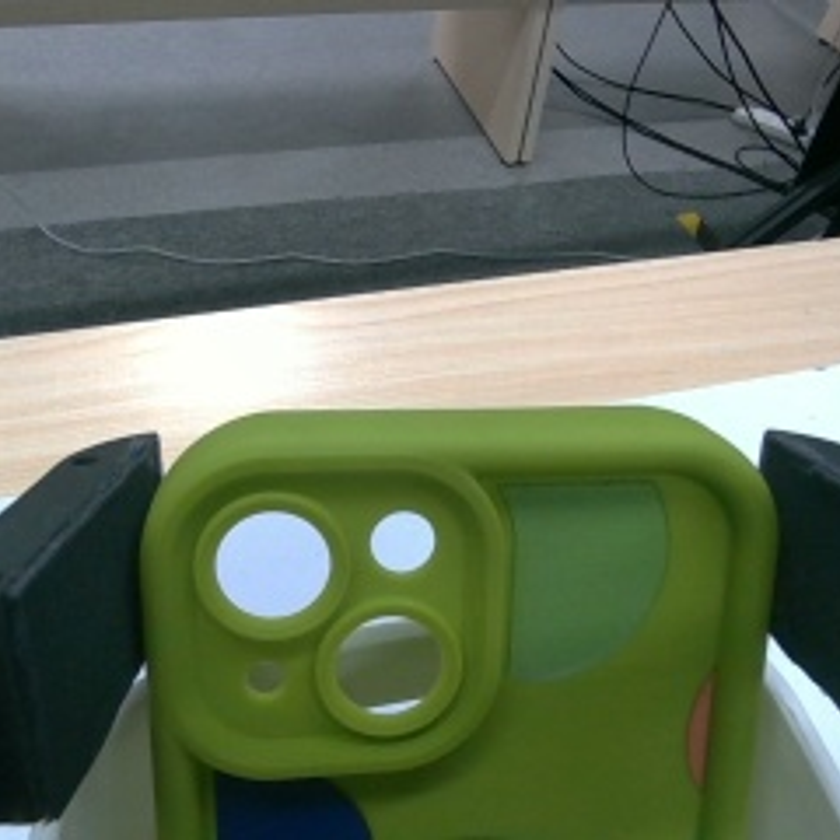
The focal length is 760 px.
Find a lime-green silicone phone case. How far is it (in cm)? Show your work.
Location: (456, 586)
Edge pixels: (148, 623), (764, 623)
Span in the image = 764 - 148 = 616 px
Physical span ~ 6.6 cm
Distance = focal length * physical span / span in the image = 760 * 6.6 / 616 = 8.1 cm
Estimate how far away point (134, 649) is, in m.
0.08
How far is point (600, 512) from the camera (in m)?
0.08
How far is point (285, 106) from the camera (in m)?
1.74
